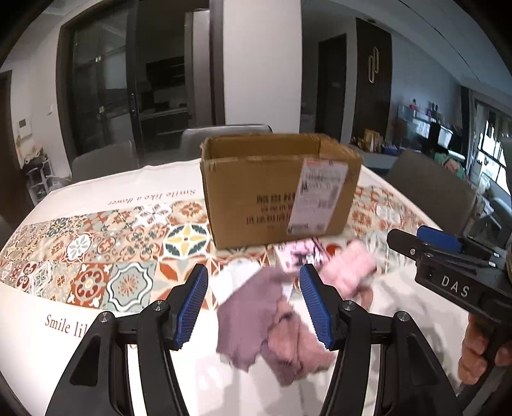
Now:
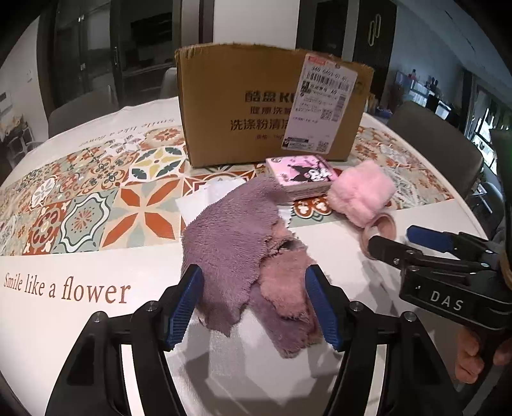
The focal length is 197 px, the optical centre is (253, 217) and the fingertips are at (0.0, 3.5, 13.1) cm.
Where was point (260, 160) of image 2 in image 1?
[269, 242]
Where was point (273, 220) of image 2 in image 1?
[278, 298]
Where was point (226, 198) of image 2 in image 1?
[245, 285]
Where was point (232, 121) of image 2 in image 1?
[247, 218]
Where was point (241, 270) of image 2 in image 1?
[255, 333]
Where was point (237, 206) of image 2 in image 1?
[253, 290]
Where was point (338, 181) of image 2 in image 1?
[326, 267]
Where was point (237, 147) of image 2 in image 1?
[252, 234]
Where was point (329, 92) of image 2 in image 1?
[324, 186]
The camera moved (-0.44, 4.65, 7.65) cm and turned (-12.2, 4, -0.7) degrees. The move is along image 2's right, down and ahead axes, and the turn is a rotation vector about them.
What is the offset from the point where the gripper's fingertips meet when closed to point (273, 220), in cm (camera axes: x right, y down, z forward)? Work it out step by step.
Match in image 1: (278, 298)
Lens distortion: too large to triangulate
Depth ≈ 16.7 cm
Right of the camera = (x - centre x) · depth / focal length = (273 - 253) · 16.7 / 197 = 1.7 cm
Down from the camera = (y - centre y) · depth / focal length = (220 - 217) · 16.7 / 197 = 0.3 cm
From the fingertips = (right, down, depth) - fingertips = (1.7, 0.3, 16.7) - (0.0, 3.5, 13.1) = (1.7, -3.2, 3.6) cm
Between the fingers? no
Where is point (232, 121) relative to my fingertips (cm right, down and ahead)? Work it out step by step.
Match in image 1: (247, 218)
Lens distortion: too large to triangulate
Depth ≈ 19.7 cm
Right of the camera ≈ -2.3 cm
Down from the camera ≈ -10.5 cm
From the fingertips = (right, down, depth) - fingertips = (-2.3, -10.5, 19.7) - (0.0, 3.5, 13.1) = (-2.3, -14.0, 6.6) cm
Between the fingers? no
